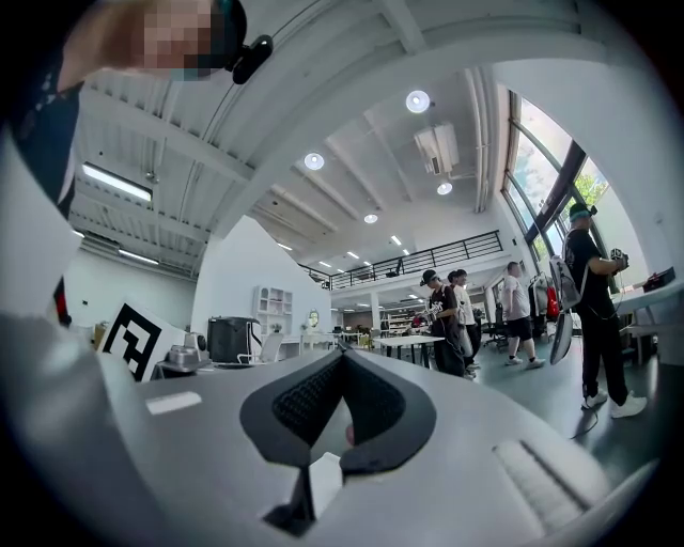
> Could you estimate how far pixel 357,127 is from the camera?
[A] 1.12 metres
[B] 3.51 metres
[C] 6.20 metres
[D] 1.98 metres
B
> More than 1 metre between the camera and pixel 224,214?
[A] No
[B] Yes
B
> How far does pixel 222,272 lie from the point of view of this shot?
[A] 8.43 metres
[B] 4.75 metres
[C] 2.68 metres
C
